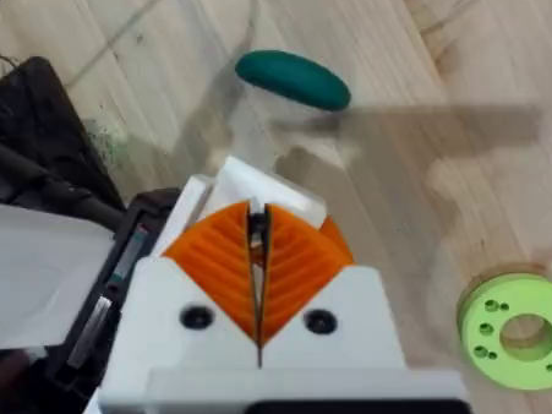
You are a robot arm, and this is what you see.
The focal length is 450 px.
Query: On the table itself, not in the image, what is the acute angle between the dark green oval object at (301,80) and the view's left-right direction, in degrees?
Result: 21
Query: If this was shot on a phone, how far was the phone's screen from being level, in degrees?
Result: 14
